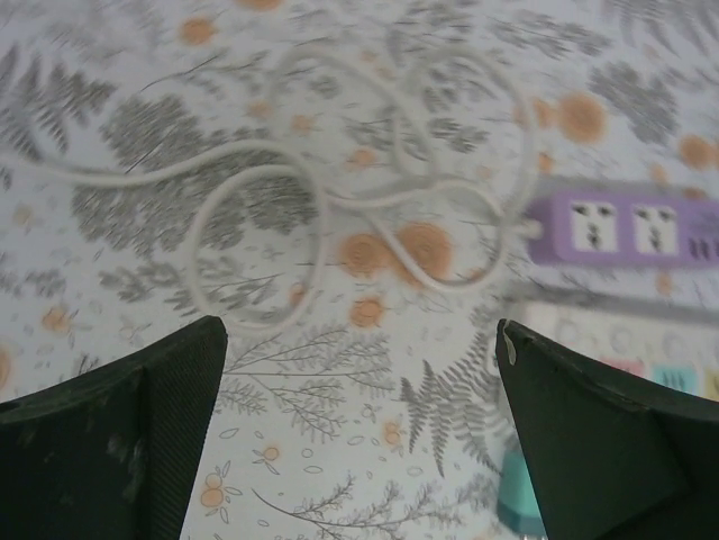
Judge whether point x=518, y=482 lies more than 20in away from the camera. Return JSON. -> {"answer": false}
is point x=533, y=501 closer than 7in to the camera
Return JSON. -> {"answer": false}
Point x=69, y=453 — depth, in inches? Return JSON. -> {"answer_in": 2.8}
Report the point-to-point distance between point x=521, y=97 and point x=123, y=248. Use inches. Return JSON. -> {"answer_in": 12.0}
